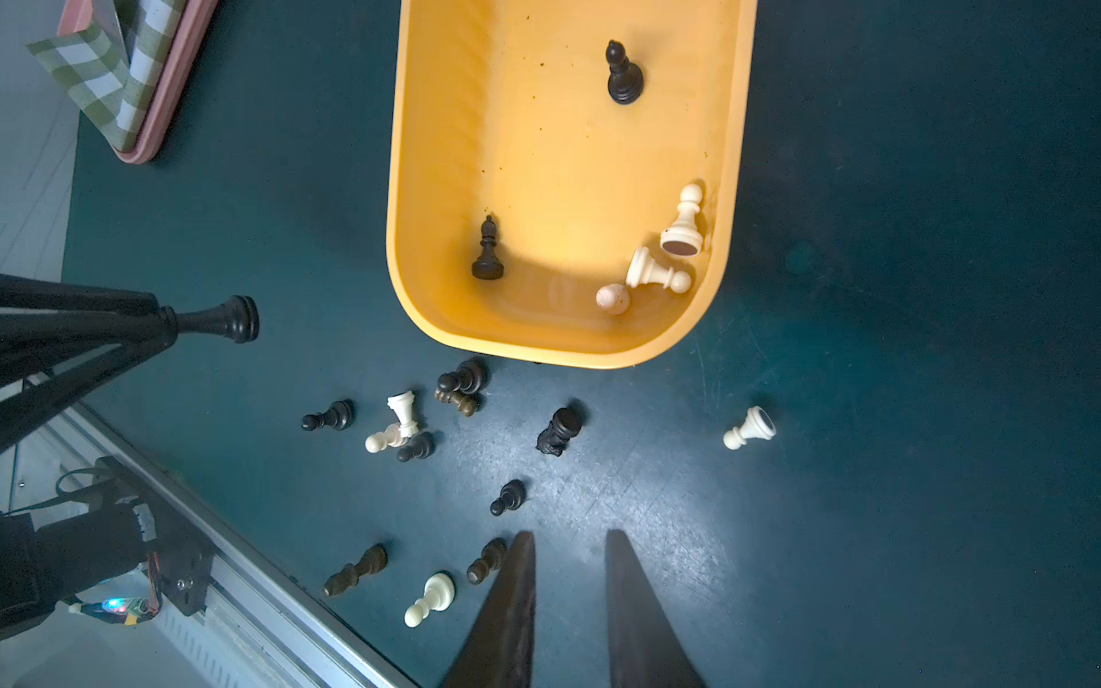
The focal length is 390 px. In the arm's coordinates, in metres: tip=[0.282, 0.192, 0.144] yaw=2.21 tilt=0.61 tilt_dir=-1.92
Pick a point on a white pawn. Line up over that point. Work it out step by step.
White pawn: pixel (437, 598)
Spot straight below the gripper: (643, 442)
Offset right in the picture ~ -0.136 m
Offset up in the picture ~ -0.108 m
Picture right, in the arm's axes = (cos(yaw), sin(yaw)) = (cos(2.21), sin(2.21)) = (-0.597, 0.803)
Picture up, in the arm's axes = (-sin(yaw), cos(yaw)) = (-0.803, -0.597)
Move = offset right * picture right + offset up * picture up = -0.136 * (-0.597, 0.803) + (-0.108) * (-0.803, -0.597) = (0.168, -0.045) m
Goal = tip + move = (0.282, 0.192) + (0.168, -0.045) = (0.450, 0.147) m
Length of the move = sqrt(0.168**2 + (-0.045)**2) = 0.174 m
Lined up already (within 0.02 m)? 0.174 >= 0.02, so no
